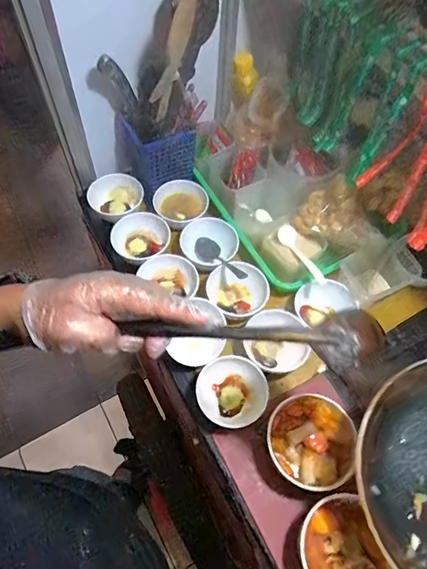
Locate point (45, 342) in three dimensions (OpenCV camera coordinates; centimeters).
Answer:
(-13.5, 4.6, 32.8)

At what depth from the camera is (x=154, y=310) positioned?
1.096ft

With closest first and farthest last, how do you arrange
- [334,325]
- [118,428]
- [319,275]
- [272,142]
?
[334,325] → [319,275] → [272,142] → [118,428]

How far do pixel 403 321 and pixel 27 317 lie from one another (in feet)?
1.81

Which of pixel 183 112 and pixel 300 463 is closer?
pixel 300 463

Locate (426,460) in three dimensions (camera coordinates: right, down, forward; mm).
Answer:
(218, 180, 416)

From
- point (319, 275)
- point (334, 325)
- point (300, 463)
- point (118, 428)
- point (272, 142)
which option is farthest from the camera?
point (118, 428)

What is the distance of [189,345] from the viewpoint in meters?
0.63

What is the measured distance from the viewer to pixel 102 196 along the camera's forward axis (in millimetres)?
711

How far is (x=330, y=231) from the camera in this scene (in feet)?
1.99

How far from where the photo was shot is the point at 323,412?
0.50 m

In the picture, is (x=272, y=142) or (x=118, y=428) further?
(x=118, y=428)

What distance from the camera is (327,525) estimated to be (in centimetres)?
44.6

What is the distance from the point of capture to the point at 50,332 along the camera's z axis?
0.32 metres

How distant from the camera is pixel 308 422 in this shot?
49.7 centimetres

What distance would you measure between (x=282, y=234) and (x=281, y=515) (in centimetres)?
38.5

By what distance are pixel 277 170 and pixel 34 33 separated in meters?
0.43

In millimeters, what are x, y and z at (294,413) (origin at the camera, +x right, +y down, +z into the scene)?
(100, 160, 503)

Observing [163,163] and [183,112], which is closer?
[183,112]

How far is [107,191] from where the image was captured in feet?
2.34

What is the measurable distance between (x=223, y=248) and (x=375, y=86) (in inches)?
13.47

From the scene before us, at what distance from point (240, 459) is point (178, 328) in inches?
10.97

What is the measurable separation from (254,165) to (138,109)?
21.9cm
